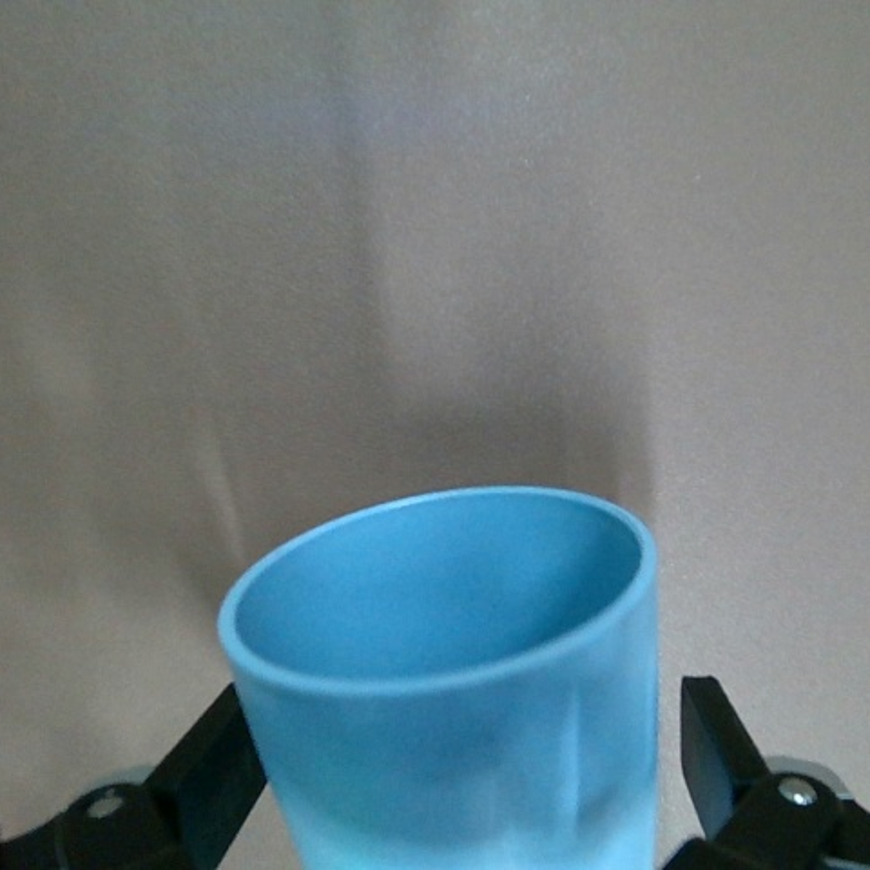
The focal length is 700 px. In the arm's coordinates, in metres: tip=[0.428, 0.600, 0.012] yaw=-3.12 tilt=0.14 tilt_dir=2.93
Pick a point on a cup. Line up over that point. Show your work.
Cup: pixel (446, 725)
Going straight down, the gripper lands at: (476, 693)
Gap right in the picture ≈ -0.007 m
Gap up in the picture ≈ 0.026 m (measured parallel to the ground, though from here the point appears below the landing spot)
Picture right, in the arm's axes = (cos(yaw), sin(yaw)) = (cos(-3.12), sin(-3.12)) = (-1.000, -0.022)
Picture up, in the arm's axes = (-sin(yaw), cos(yaw)) = (0.022, -1.000)
Move = gap right × picture right + gap up × picture up = -0.007 × (-1.000, -0.022) + 0.026 × (0.022, -1.000) = (0.008, -0.026) m
Goal = tip + move = (0.428, 0.600) + (0.008, -0.026) = (0.436, 0.574) m
Distance to move = √(0.008² + (-0.026)²) = 0.027 m
Lined up before the move (within 0.02 m)? 0.027 ≥ 0.02, so no
